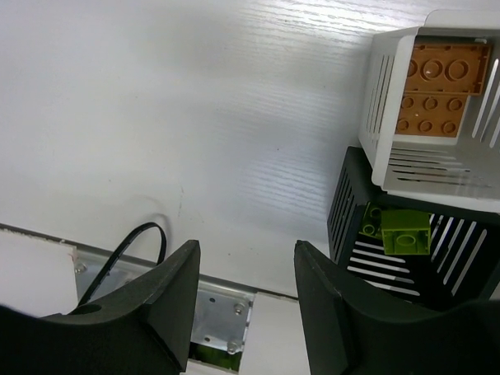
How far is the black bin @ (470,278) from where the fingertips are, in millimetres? 140 mm
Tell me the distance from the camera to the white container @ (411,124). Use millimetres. 236 mm
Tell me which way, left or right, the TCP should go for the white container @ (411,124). Right
